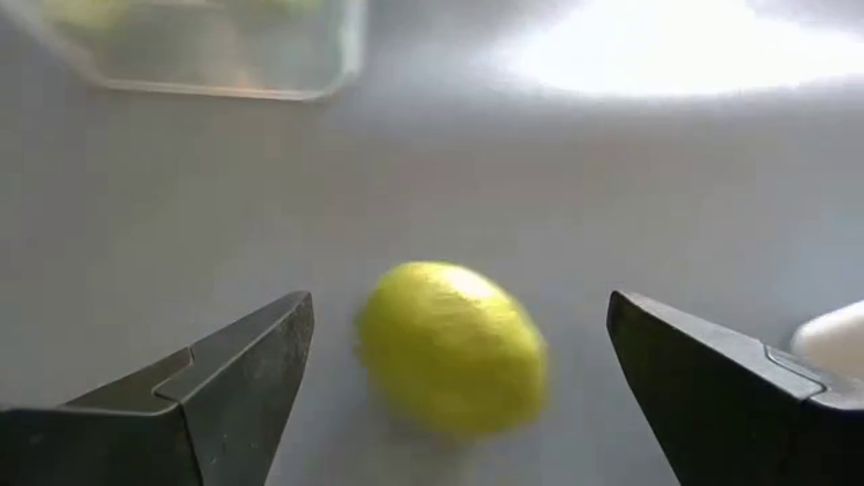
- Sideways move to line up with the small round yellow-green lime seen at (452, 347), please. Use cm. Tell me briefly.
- It's 0.4 cm left.
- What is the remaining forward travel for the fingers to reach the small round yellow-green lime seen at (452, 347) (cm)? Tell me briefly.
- About 1.0 cm.
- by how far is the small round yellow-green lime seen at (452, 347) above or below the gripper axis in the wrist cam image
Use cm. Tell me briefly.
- About 1.6 cm down.
